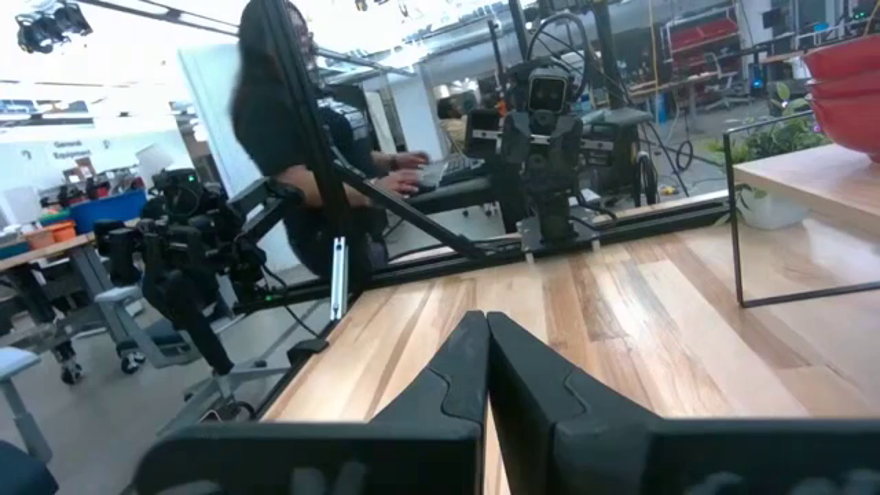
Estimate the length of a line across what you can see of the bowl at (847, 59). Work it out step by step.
True span: about 2.2 cm
Edge pixels: (840, 43), (848, 76)
Span in the image = sqrt((848 - 840)^2 + (76 - 43)^2) = 34 px
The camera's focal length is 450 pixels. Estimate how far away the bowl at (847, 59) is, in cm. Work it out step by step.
Distance = focal length * true span / span in the image = 450 * 2.2 / 34 = 29.1 cm
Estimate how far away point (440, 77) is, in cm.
464.0
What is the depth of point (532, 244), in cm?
74.8
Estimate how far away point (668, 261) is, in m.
0.602
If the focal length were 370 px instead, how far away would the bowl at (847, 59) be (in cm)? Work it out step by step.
Distance = focal length * true span / span in the image = 370 * 2.2 / 34 = 23.9 cm
